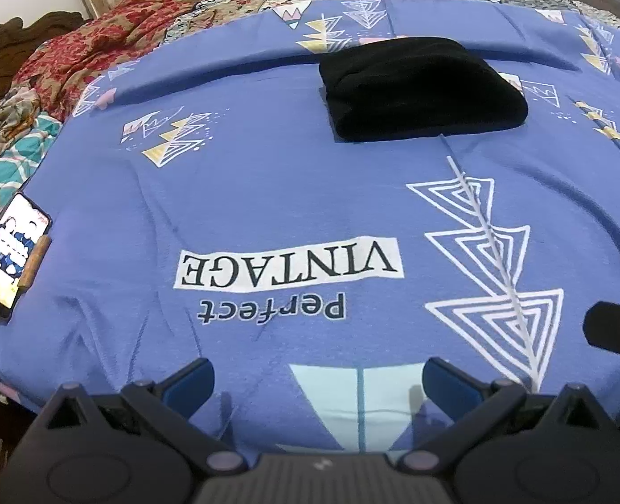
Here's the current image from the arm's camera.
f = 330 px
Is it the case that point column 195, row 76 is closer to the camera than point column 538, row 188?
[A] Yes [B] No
[B] No

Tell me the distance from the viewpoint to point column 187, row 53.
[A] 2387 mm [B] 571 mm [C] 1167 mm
[B] 571 mm

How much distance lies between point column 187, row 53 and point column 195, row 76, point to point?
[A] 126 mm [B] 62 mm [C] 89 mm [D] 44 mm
[C] 89 mm

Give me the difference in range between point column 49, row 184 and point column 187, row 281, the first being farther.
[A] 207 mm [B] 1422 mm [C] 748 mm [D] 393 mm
[A] 207 mm

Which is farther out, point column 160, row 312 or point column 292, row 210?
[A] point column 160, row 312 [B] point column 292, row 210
[B] point column 292, row 210

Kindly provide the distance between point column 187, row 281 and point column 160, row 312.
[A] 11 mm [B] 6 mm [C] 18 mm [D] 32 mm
[D] 32 mm

